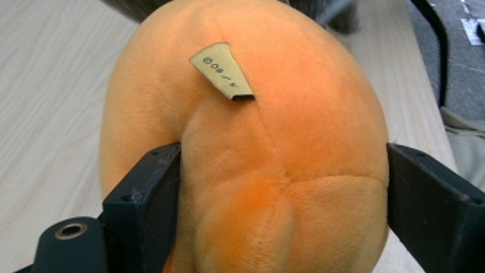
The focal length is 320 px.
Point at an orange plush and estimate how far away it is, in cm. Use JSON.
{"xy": [282, 228], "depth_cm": 7.0}
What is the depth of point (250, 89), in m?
0.075
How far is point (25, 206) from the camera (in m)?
0.196
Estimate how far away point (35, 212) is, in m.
0.193
